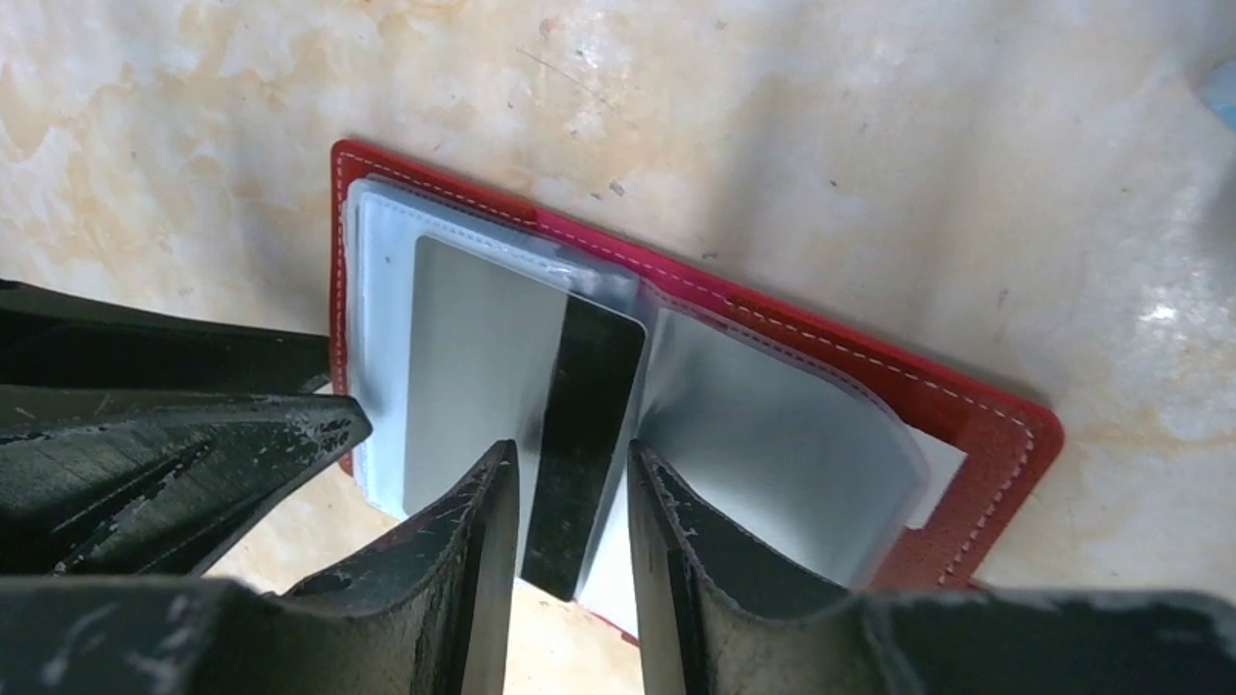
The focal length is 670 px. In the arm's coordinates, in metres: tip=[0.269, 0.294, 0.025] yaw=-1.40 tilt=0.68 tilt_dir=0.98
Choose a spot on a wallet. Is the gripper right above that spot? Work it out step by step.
Wallet: at (526, 331)
Going straight down, the gripper lands at: (574, 451)
Gap right in the picture ≈ -0.011 m
Gap up in the picture ≈ 0.027 m
Picture right, in the arm's axes = (cos(yaw), sin(yaw)) = (cos(-1.40), sin(-1.40)) = (0.170, -0.985)
Picture up, in the arm's axes = (-sin(yaw), cos(yaw)) = (0.985, 0.170)
Move = gap right * picture right + gap up * picture up = -0.011 * (0.170, -0.985) + 0.027 * (0.985, 0.170) = (0.025, 0.015) m
Goal = tip + move = (0.269, 0.294) + (0.025, 0.015) = (0.294, 0.309) m
Length of the move = sqrt(0.025^2 + 0.015^2) = 0.029 m
Lined up (within 0.02 m)? 0.029 >= 0.02, so no
